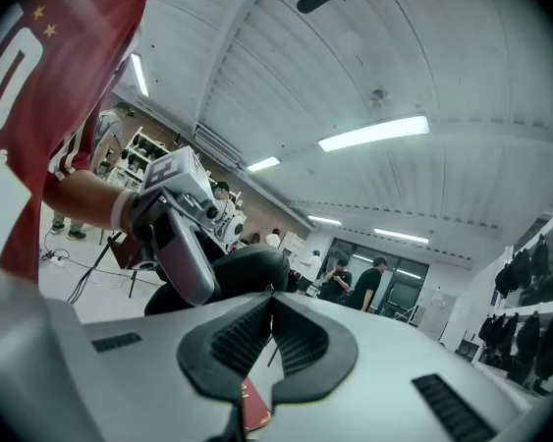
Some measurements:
Is the spot at pixel (344, 203) nearer to the point the photo was taken from than the spot at pixel (230, 172)? Reply YES or NO.
YES.
the depth at the spot at pixel (198, 229), in metres?
~0.16 m.
Tell me how much more distant the spot at pixel (402, 255) is than the spot at pixel (346, 286). Answer in metres.
~1.03 m.
Work out how far the spot at pixel (288, 126) is from the camera's viewpoint. Answer in metres.
~2.12 m.
What's the range from the camera to the spot at pixel (205, 116), in metres?
~2.70 m.
